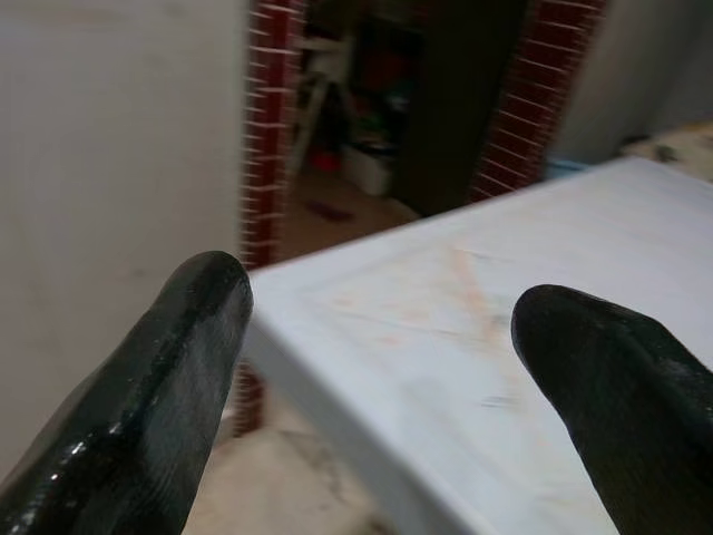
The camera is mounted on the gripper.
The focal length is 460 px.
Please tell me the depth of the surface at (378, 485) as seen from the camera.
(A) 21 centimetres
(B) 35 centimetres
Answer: A
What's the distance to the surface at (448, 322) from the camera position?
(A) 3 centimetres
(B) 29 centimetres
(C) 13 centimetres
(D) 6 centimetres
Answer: B
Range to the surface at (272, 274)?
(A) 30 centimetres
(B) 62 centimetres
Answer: A
